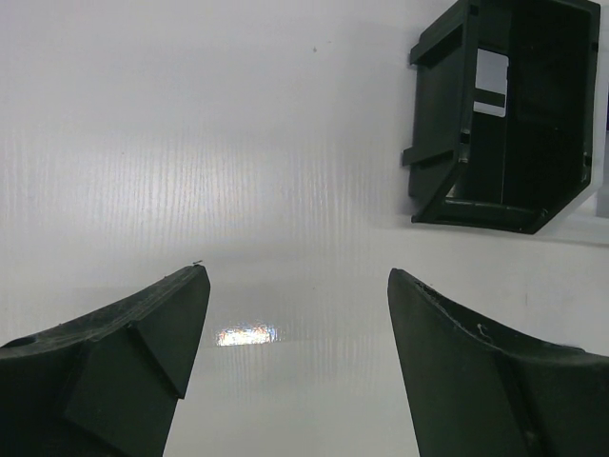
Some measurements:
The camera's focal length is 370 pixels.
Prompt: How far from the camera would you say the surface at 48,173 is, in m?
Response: about 0.254 m

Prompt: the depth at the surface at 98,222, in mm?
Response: about 262 mm

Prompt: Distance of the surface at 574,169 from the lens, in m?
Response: about 0.284 m

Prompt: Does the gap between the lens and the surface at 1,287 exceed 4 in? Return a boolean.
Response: true

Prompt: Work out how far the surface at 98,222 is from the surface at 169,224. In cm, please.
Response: about 4.8 cm

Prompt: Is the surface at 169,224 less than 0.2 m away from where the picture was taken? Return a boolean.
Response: false

